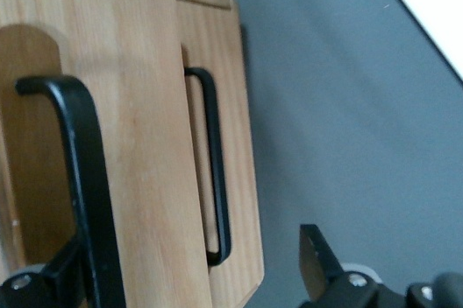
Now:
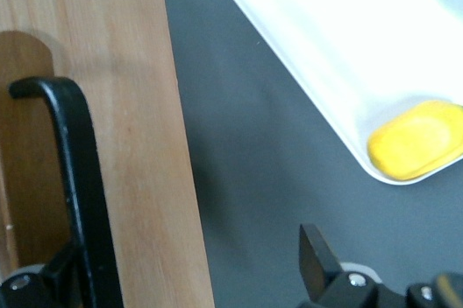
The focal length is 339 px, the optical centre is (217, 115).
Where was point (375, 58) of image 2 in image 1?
out of view
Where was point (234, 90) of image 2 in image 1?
[346, 61]
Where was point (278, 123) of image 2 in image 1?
[403, 104]
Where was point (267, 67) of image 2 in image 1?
[397, 36]
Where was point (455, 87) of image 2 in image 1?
out of view
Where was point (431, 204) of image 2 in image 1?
out of view
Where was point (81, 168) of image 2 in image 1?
on the gripper
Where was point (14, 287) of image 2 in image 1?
on the gripper
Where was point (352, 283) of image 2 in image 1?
on the gripper
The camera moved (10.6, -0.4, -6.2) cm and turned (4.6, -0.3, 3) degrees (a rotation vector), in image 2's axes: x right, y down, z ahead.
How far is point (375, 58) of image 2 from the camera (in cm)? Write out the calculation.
Same point in image 1: out of view, so can't triangulate
Depth ≈ 31.0 cm
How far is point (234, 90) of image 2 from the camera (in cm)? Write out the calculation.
Same point in image 1: (346, 61)
Lens distortion: small
With the camera's turn undone = (346, 61) rotated by (-4.6, 0.3, -3) degrees = (344, 82)
Disparity in x = 344 - 234 = 110 px
Pixels from centre = 344 - 217 = 127 px
Depth = (focal length · move right - pixels from centre · move ahead) / disparity = (339 · 10.6 - 127 · (-6.2)) / 110 = (3593.4 - (-787.4)) / 110 = 4380.8 / 110 = 39.8 cm
